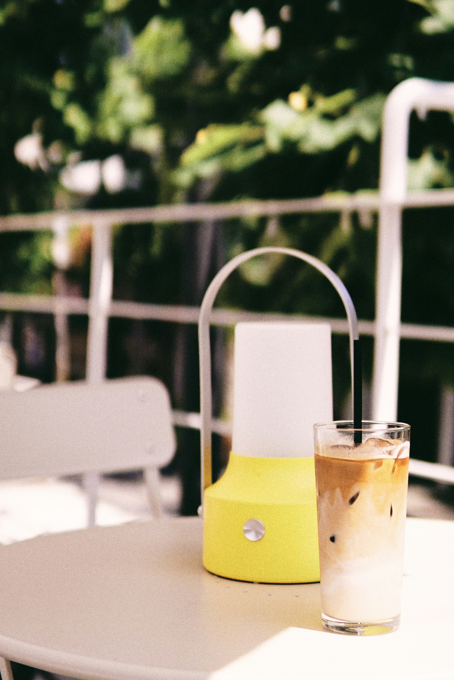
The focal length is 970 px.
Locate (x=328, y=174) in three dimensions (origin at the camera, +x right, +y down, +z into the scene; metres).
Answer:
(0.29, -0.48, 2.76)

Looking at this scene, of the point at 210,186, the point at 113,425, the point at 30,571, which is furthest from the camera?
the point at 210,186

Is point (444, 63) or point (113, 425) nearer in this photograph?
point (113, 425)

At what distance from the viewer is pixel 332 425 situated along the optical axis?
723mm

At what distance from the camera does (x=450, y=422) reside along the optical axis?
21.6 feet

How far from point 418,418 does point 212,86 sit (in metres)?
3.80

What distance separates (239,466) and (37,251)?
6048 mm

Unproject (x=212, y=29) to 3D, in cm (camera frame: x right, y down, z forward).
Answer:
(-5, -97, 299)

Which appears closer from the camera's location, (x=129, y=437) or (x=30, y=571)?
(x=30, y=571)

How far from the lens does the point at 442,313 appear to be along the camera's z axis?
2.94 metres

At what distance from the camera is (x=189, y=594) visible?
79cm

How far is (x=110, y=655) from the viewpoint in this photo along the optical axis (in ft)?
2.10

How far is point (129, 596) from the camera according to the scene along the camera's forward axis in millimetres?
786

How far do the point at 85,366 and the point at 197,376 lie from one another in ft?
20.6

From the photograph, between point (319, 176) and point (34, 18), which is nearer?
point (319, 176)

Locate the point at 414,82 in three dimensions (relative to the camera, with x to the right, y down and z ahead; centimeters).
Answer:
(37, -51, 189)

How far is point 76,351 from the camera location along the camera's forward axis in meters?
10.3

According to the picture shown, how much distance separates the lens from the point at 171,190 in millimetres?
5451

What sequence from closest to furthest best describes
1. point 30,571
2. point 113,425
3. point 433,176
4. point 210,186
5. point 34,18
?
1. point 30,571
2. point 113,425
3. point 433,176
4. point 210,186
5. point 34,18

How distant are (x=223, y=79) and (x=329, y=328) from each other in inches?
90.6

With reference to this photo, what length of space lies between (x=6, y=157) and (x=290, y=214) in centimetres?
225

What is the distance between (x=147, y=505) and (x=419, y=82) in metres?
2.20

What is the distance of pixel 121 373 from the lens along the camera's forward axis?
621cm
